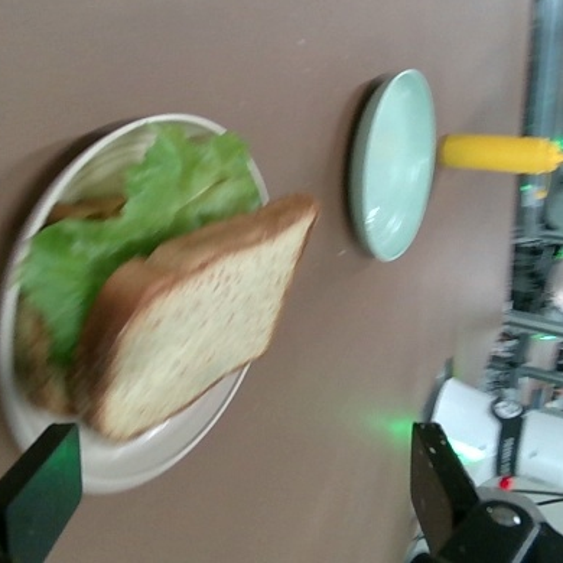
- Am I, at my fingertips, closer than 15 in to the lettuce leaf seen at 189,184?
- yes
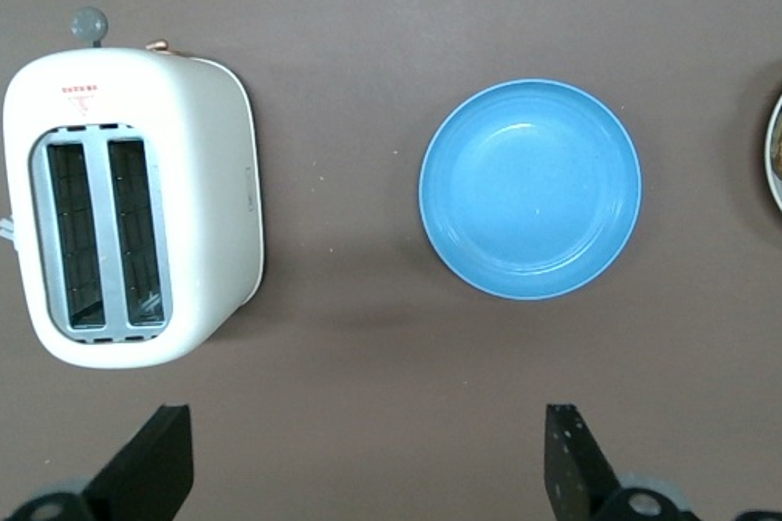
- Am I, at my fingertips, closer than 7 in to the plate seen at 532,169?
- no
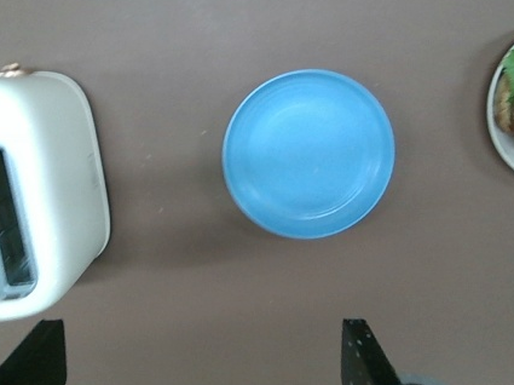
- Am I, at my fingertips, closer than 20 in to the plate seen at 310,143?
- yes
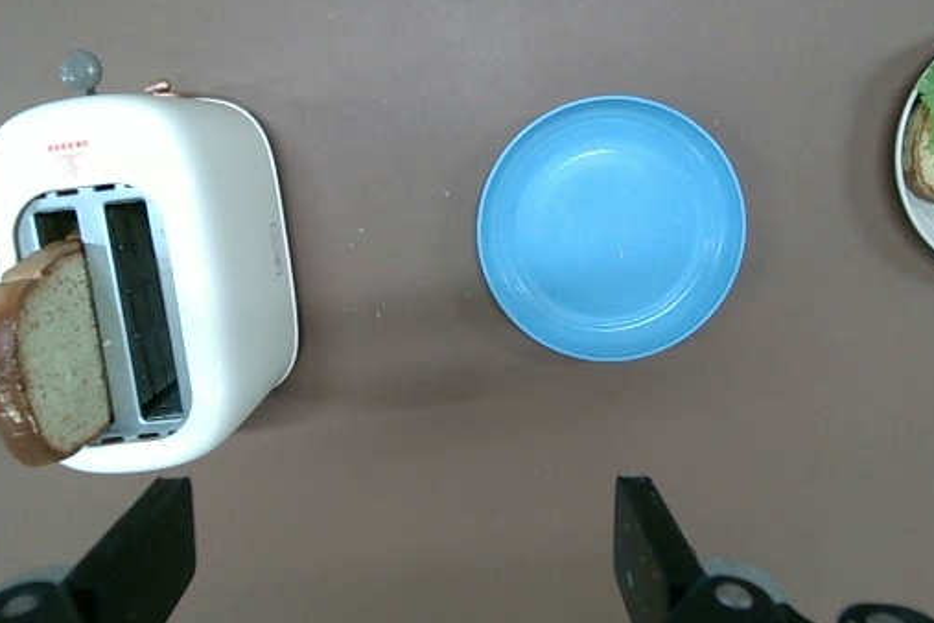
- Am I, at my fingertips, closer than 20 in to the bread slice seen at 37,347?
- yes
